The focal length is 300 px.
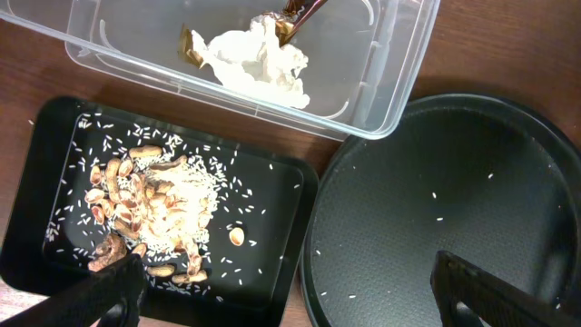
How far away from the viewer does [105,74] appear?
0.312 metres

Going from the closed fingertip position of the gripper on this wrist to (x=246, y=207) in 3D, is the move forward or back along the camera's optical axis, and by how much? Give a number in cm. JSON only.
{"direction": "forward", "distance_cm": 23.1}

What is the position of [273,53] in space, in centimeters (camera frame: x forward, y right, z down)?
(27.2, -1.6, -10.2)

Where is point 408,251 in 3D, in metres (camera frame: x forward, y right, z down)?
(0.344, 0.137, 0.102)

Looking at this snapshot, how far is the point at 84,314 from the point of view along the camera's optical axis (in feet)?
0.223

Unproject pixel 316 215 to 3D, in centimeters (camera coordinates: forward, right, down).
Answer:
(33.2, 2.8, 5.8)

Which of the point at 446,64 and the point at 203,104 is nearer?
the point at 203,104

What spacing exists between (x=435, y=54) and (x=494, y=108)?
0.092 metres

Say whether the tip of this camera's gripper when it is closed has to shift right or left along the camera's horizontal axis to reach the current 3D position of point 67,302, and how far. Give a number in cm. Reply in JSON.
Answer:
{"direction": "left", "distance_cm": 4.8}

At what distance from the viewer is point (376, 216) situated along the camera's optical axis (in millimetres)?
340

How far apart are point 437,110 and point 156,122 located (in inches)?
12.21

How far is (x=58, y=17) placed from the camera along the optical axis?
304 millimetres

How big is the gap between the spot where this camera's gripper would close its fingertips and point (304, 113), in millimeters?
150

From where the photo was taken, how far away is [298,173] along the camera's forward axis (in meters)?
0.329

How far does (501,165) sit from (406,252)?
6.12 inches

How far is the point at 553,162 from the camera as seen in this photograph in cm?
35.4

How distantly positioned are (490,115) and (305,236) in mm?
260

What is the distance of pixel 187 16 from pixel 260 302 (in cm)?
32.6

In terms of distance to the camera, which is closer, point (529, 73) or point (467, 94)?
point (467, 94)

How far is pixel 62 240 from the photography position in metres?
0.310

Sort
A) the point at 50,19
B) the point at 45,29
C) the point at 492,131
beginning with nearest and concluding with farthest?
the point at 45,29
the point at 50,19
the point at 492,131

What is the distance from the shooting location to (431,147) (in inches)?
13.45

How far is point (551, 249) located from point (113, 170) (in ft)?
1.704

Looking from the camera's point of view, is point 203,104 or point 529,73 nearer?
point 203,104

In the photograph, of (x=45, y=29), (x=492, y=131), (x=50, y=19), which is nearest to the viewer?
(x=45, y=29)

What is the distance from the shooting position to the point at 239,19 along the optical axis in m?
0.320

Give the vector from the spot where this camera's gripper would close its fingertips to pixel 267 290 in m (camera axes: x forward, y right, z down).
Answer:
(0.238, -0.026, 0.109)
